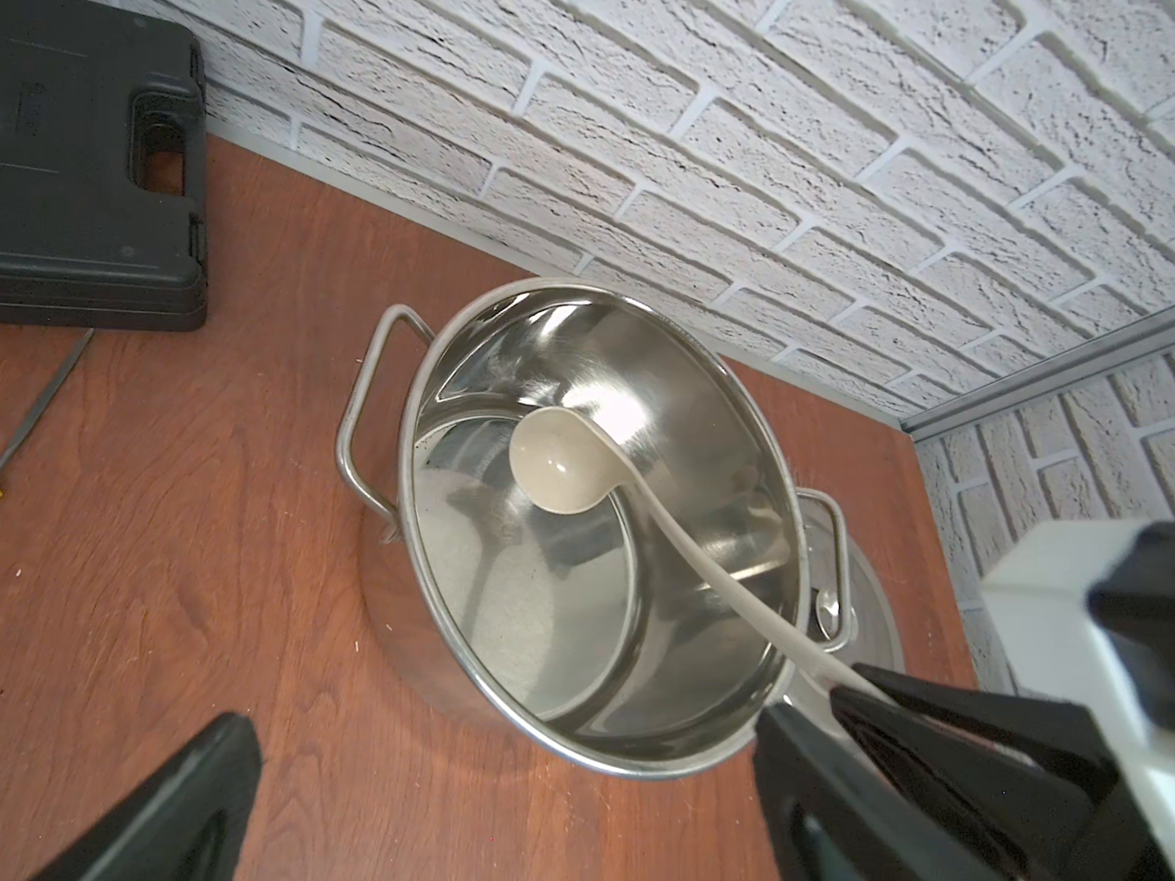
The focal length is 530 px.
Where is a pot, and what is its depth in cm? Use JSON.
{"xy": [549, 622], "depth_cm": 41.4}
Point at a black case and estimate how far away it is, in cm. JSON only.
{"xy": [4, 96], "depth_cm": 33.3}
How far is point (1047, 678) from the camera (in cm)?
11.9
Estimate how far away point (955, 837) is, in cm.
16.0
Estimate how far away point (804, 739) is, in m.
0.081
